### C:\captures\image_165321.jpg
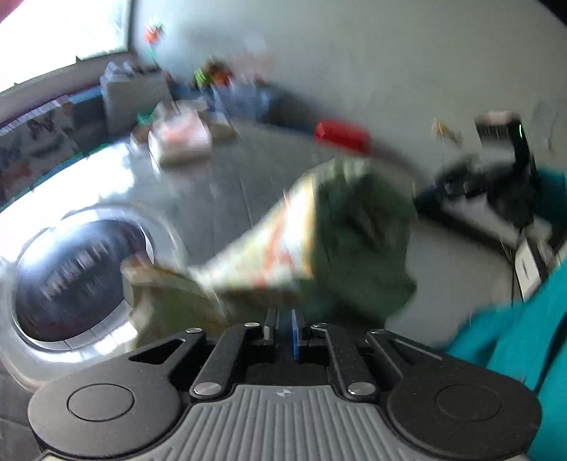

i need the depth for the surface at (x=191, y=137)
It's about 47.8 centimeters away.
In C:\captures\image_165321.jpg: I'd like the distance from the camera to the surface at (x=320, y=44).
It's roughly 132.1 centimeters from the lens.
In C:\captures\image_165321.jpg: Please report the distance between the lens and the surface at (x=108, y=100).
Depth: 135.2 centimeters.
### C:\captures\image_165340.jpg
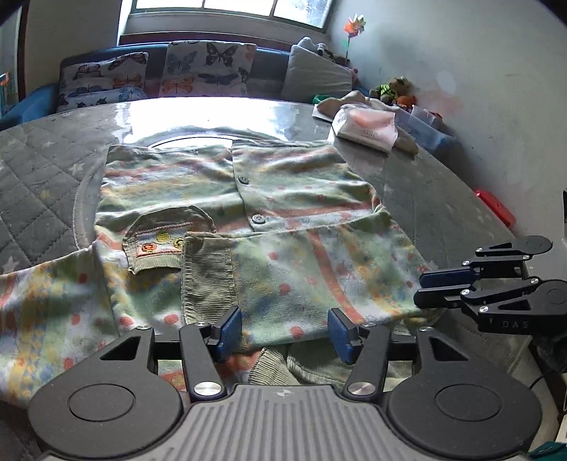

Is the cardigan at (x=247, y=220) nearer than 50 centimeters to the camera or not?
Yep
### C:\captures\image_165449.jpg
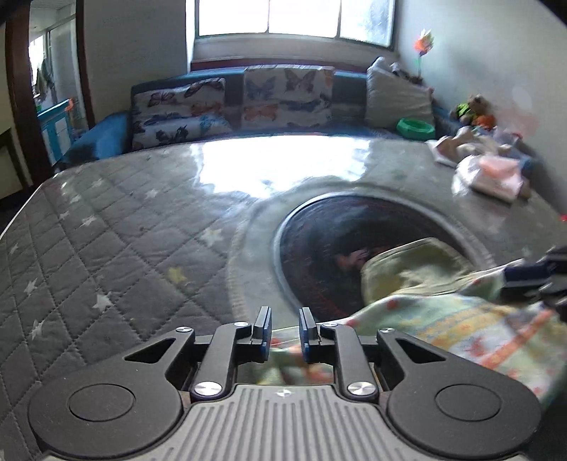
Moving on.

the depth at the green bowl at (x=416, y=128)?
It's 156.1 centimeters away.
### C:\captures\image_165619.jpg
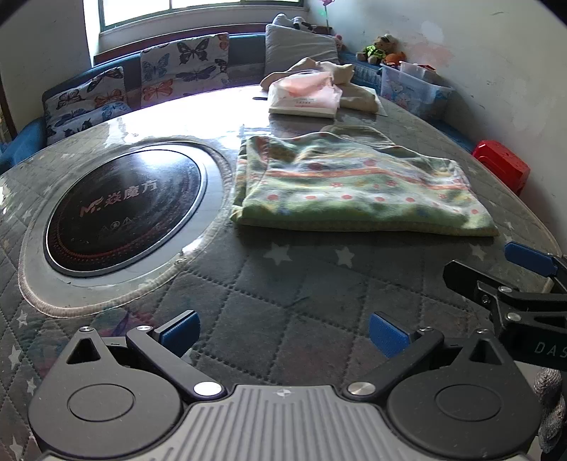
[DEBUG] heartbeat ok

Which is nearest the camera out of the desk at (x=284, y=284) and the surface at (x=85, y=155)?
Pretty sure it's the desk at (x=284, y=284).
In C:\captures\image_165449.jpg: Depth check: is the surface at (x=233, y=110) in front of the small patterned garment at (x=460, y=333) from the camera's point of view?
Nope
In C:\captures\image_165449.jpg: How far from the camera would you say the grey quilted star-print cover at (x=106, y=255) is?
24.0 centimeters, roughly.
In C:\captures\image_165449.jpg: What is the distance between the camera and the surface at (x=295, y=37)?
About 186.1 centimeters from the camera.
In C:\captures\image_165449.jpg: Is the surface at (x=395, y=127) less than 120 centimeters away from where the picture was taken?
Nope
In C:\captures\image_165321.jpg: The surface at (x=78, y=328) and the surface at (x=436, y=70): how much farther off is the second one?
The gap is 89.3 centimeters.
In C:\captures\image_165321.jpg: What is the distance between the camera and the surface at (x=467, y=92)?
107.4 centimeters or so.
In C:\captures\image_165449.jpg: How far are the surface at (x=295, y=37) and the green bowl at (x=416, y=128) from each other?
Estimated: 142.4 centimeters.
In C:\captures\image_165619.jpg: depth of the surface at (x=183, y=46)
124.4 centimeters or so.
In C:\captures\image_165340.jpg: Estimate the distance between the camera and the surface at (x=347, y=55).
About 206.7 centimeters from the camera.
